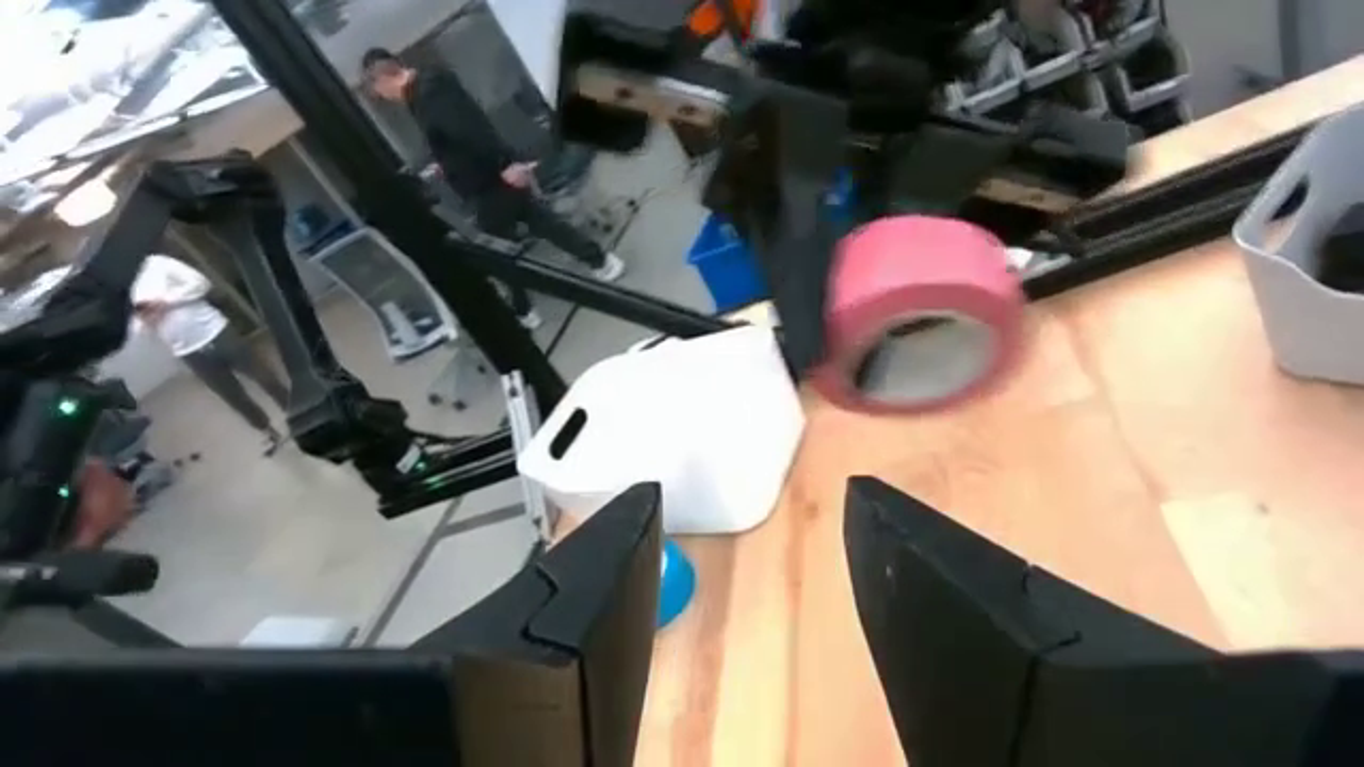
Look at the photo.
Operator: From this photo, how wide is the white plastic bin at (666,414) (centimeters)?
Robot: I'd estimate 21.9 cm.
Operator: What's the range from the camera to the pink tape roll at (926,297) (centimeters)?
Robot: I'd say 17.7 cm.
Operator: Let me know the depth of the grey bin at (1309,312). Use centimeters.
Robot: 32.0 cm, roughly.
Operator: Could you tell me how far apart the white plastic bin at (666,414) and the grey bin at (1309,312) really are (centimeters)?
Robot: Best guess: 40.1 cm.
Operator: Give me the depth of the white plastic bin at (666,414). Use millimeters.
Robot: That's 572 mm.
